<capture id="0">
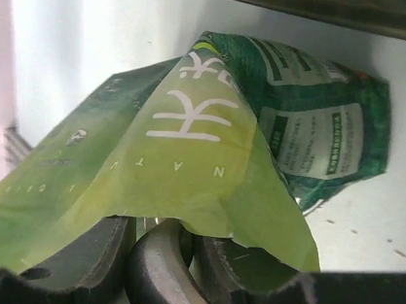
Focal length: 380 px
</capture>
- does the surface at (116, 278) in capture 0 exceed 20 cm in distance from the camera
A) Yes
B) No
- B) No
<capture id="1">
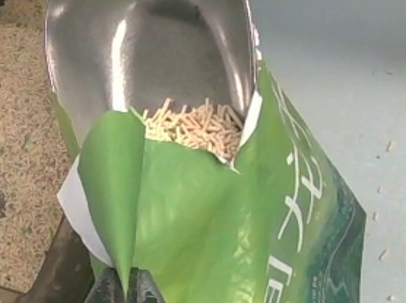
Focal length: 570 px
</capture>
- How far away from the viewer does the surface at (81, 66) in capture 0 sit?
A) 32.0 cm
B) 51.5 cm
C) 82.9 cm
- B) 51.5 cm
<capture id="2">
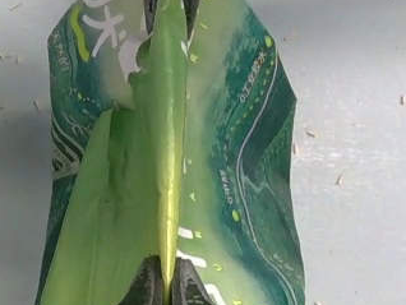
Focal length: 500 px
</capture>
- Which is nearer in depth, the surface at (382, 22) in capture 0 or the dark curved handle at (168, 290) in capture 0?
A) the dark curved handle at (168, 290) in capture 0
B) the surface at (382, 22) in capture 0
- A) the dark curved handle at (168, 290) in capture 0
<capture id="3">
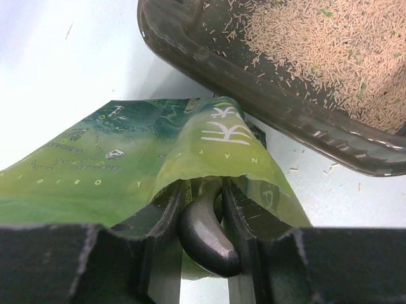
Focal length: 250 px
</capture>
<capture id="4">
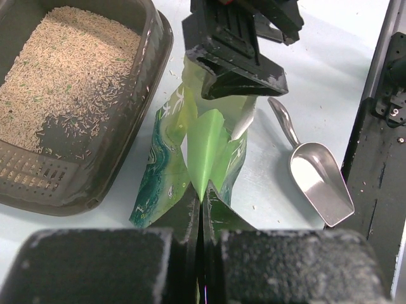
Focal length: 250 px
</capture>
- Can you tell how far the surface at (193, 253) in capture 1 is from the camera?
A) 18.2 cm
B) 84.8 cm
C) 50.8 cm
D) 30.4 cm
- A) 18.2 cm
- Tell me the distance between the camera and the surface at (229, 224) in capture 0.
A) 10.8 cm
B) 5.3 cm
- A) 10.8 cm
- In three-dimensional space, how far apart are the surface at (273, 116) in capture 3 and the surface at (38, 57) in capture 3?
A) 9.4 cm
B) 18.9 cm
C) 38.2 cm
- C) 38.2 cm
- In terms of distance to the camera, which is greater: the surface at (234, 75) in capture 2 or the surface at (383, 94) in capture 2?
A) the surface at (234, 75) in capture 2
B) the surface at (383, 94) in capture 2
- B) the surface at (383, 94) in capture 2
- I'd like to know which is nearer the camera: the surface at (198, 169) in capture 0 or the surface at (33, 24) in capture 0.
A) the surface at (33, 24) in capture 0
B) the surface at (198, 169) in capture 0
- B) the surface at (198, 169) in capture 0
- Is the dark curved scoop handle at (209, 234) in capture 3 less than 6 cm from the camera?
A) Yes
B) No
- B) No
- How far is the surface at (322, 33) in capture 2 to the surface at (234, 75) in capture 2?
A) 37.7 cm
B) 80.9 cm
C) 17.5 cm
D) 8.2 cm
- C) 17.5 cm
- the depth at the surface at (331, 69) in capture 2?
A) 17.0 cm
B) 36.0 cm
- B) 36.0 cm
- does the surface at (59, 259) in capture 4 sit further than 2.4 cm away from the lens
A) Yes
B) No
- A) Yes
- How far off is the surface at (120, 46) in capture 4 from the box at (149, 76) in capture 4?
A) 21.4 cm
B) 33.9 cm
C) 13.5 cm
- C) 13.5 cm
